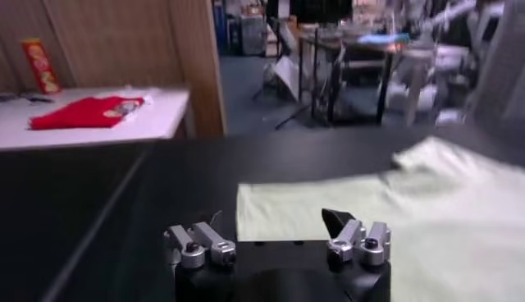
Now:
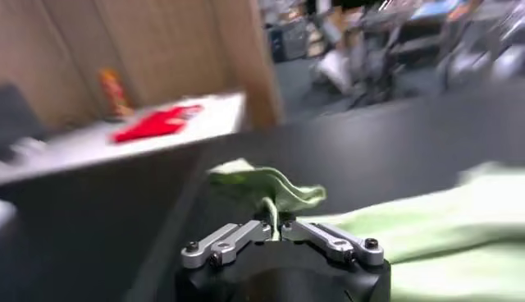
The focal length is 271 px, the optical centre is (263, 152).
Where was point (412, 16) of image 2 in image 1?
[358, 41]
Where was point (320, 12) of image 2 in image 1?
[279, 16]
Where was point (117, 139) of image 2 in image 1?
[38, 125]
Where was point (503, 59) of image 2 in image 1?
[424, 93]
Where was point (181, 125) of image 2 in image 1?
[115, 119]
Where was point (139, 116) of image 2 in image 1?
[69, 100]
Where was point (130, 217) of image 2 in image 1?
[40, 221]
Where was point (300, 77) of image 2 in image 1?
[253, 76]
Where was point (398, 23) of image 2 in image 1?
[345, 44]
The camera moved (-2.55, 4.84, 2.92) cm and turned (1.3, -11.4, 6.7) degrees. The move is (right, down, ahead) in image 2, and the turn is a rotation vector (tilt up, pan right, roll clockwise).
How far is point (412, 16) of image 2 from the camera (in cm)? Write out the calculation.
Match in image 1: (358, 41)
Lens distortion: small
Corrected for the turn = (358, 41) rotated by (-1.3, 11.4, -6.7) degrees = (407, 24)
Parallax in y = 24 - 16 = 8 px, too small to triangulate
Depth by eye: about 182.1 cm
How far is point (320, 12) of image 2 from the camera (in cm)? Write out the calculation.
Match in image 1: (279, 16)
Lens distortion: small
Corrected for the turn = (279, 16) rotated by (-1.3, 11.4, -6.7) degrees = (318, 16)
Parallax in y = 16 - 12 = 4 px, too small to triangulate
Depth by eye: about 279.8 cm
